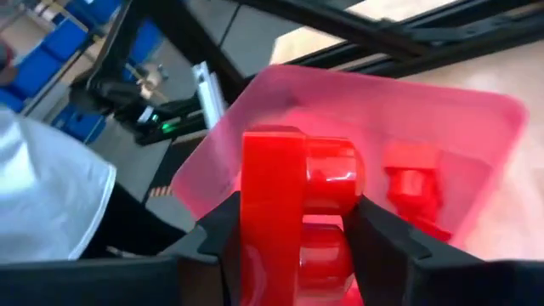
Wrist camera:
Which has the lower depth value, the point at 274,266 or the point at 229,185? Answer: the point at 274,266
What distance separates the point at 337,133 from the camera? Answer: about 12.2 inches
From where the camera sits, does the point at 530,114 lie nearer than the point at 42,45? Write 1 for yes and 0 for no. Answer: 1
how far away is the point at 335,123 from the camera in this shot Answer: about 12.6 inches
Along the viewing direction, how far away is the point at 237,235? Answer: about 3.0 inches
